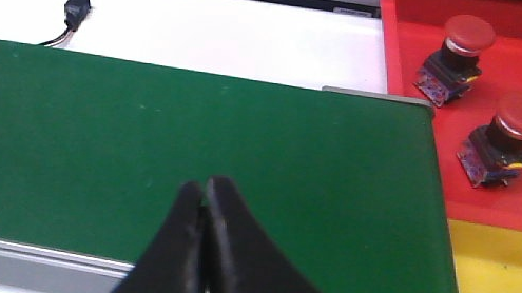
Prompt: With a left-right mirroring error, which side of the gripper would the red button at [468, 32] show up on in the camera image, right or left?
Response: left

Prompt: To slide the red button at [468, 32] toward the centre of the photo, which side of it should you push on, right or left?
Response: right

